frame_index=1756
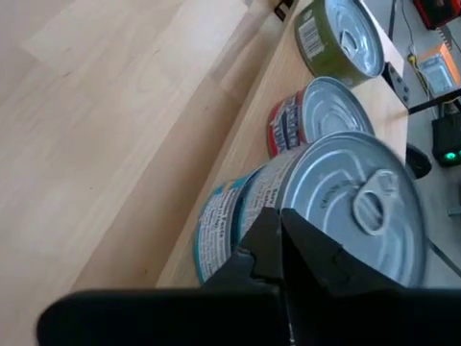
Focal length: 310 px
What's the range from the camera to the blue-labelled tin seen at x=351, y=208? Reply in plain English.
4.9 in or so.
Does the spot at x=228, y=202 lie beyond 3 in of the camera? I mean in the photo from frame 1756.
yes
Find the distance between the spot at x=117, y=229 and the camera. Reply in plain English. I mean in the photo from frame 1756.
Around 7.1 in.
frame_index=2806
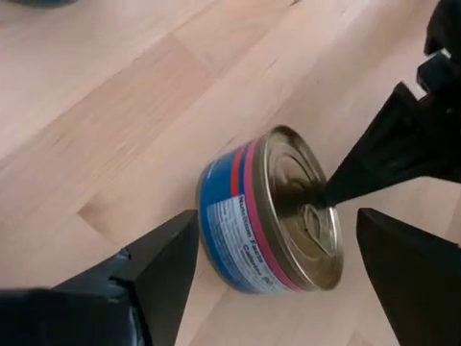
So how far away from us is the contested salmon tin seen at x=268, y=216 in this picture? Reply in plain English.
Somewhere near 5.9 in.
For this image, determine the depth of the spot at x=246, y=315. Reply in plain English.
It's about 7.5 in away.
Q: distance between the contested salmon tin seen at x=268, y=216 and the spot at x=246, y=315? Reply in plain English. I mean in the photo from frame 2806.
Straight line: 3.1 in.
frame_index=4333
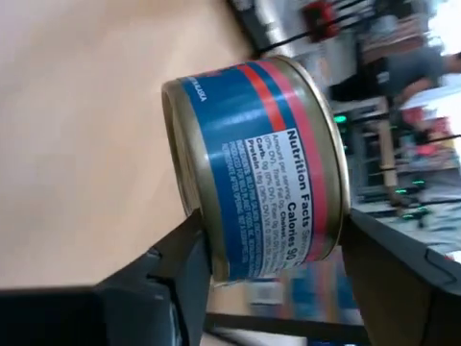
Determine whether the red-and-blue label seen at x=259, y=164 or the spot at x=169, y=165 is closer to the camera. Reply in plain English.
The red-and-blue label seen at x=259, y=164, it seems.
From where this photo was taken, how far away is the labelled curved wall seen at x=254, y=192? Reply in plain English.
I'd say 3.5 in.
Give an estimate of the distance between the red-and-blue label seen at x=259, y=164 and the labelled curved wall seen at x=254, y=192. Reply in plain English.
It's about 0.3 in.
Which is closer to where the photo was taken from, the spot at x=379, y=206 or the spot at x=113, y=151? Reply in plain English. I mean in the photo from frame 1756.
The spot at x=379, y=206 is in front.
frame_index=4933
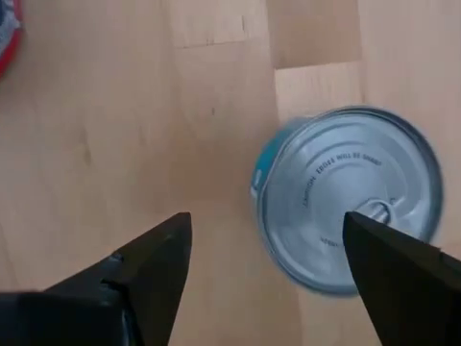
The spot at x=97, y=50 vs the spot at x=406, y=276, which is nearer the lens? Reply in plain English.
That would be the spot at x=406, y=276.
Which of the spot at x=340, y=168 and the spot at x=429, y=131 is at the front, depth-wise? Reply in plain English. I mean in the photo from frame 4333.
The spot at x=340, y=168 is in front.
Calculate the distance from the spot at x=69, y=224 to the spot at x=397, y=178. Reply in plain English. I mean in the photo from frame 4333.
It's about 151.4 in.
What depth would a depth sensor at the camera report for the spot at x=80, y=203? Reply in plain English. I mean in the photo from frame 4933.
The camera is 6.3 in from the spot at x=80, y=203.
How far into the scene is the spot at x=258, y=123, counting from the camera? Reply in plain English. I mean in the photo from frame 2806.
Around 9.1 in.
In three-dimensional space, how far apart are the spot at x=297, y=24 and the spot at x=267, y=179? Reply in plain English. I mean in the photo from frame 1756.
Around 7.5 in, point to point.
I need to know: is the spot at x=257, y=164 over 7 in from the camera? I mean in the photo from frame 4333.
no
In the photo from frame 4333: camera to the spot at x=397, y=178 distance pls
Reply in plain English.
Around 137.4 in.
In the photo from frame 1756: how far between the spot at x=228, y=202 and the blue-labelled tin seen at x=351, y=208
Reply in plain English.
About 2.0 in apart.
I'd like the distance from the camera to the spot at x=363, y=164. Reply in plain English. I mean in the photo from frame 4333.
It's about 135.9 in away.
